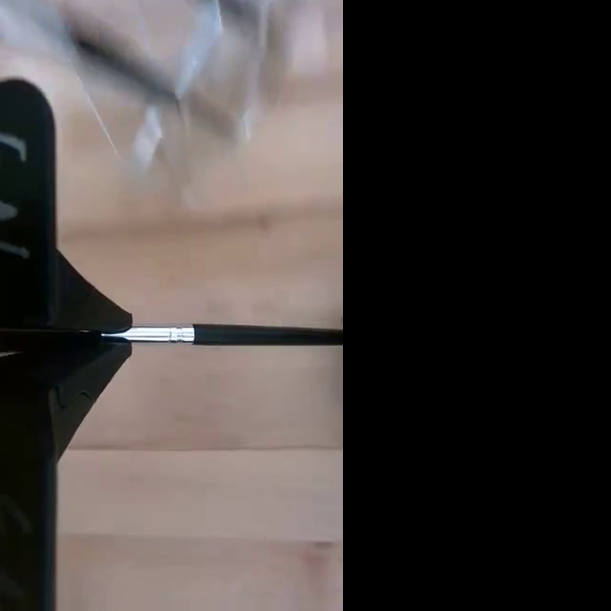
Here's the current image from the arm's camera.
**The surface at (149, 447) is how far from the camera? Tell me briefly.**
It's about 179 millimeters away.

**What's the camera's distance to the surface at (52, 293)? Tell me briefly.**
36 millimeters from the camera.

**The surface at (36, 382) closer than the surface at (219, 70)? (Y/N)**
Y

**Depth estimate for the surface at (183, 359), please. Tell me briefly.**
Estimated at 182 millimeters.

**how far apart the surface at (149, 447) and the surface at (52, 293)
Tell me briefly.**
They're about 166 millimeters apart.

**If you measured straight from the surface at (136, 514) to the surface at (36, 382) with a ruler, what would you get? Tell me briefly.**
That's roughly 154 millimeters.

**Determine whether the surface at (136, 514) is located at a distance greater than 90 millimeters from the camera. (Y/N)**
Y

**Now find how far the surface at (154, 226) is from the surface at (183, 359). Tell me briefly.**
approx 83 millimeters

